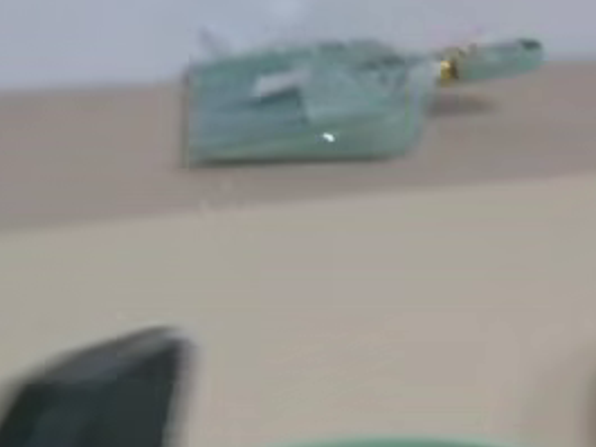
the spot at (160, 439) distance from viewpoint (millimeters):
93
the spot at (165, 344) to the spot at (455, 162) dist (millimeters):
379
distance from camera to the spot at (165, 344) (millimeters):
98
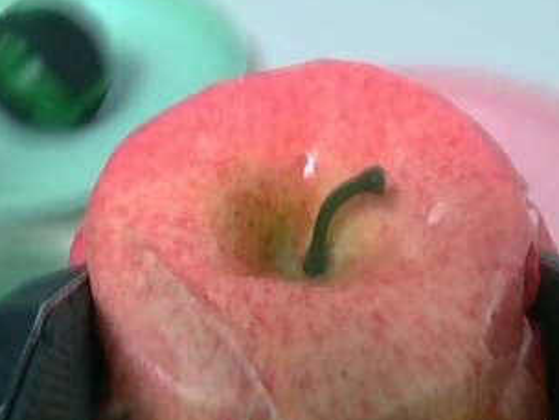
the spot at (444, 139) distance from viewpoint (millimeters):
101
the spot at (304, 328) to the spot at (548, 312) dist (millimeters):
31
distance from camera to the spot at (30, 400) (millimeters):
65
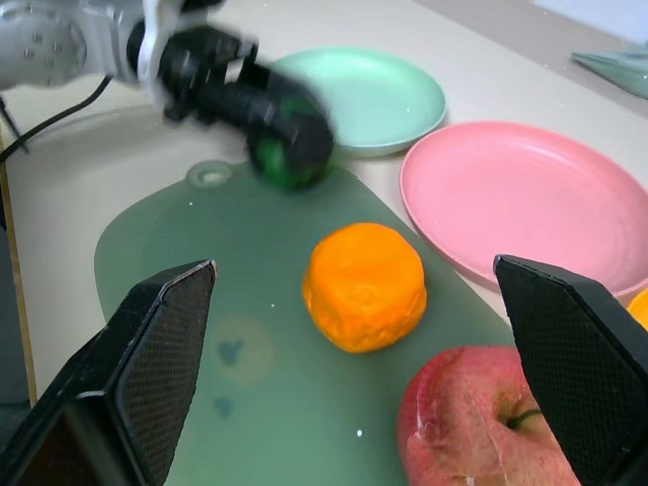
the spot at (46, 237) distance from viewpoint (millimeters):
291
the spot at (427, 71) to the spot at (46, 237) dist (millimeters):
431
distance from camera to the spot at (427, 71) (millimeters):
479
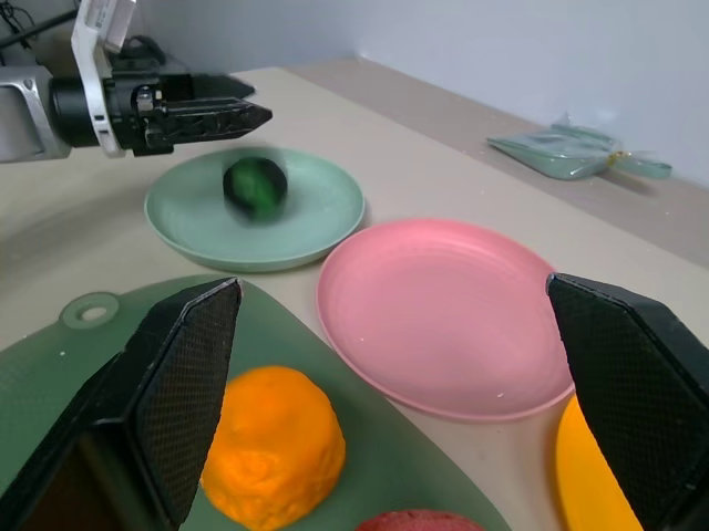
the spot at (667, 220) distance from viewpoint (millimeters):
458
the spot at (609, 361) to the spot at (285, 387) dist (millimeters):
152
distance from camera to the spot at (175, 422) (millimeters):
66
